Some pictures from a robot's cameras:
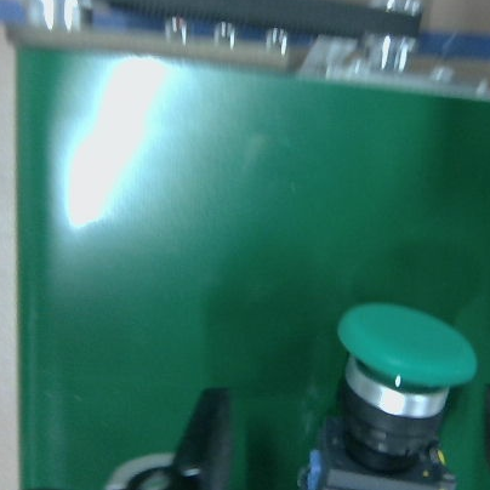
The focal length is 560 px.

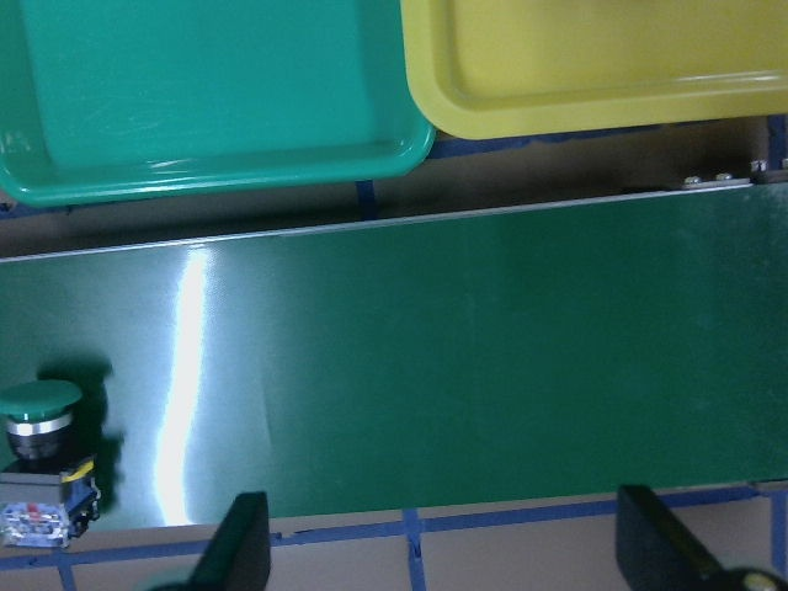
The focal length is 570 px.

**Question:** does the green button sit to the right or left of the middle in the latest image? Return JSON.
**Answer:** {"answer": "left"}

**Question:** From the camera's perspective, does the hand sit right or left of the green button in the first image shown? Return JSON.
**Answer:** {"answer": "left"}

